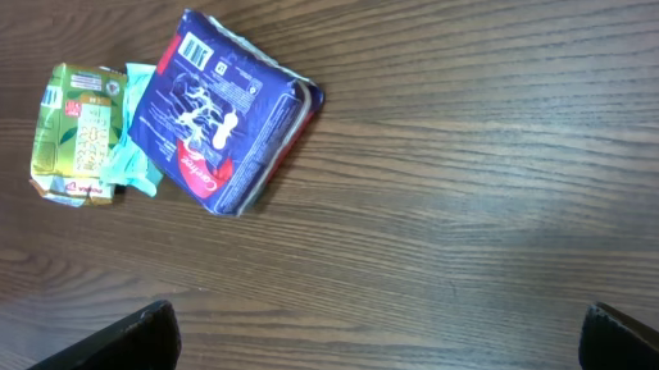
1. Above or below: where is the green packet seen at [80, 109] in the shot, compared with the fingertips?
The green packet seen at [80, 109] appears above the fingertips in the shot.
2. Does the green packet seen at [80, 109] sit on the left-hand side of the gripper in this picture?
Yep.
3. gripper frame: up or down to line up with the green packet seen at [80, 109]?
It's down.
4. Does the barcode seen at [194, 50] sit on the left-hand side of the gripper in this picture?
Yep.
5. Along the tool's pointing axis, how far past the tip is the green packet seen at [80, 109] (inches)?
The green packet seen at [80, 109]: 12.3 in.
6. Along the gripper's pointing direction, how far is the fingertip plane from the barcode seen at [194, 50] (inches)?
Around 10.4 in to go.
